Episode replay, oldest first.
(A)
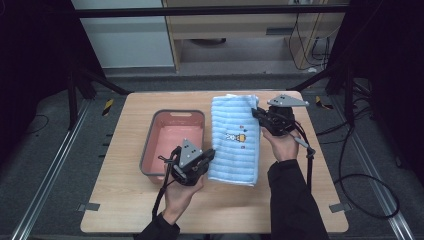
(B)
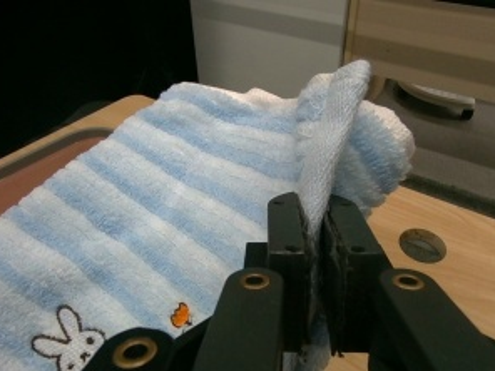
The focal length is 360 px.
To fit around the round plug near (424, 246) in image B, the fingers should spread 5 centimeters.
